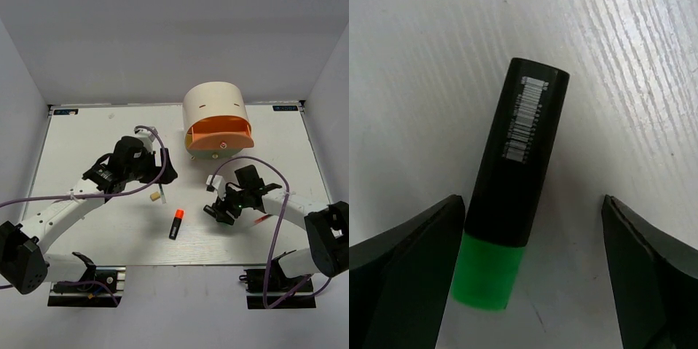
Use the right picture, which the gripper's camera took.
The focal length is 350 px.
Say how far the tool tip is from the green-ended highlighter at 512,180. Measure in centimeters. Round it. Answer: 2cm
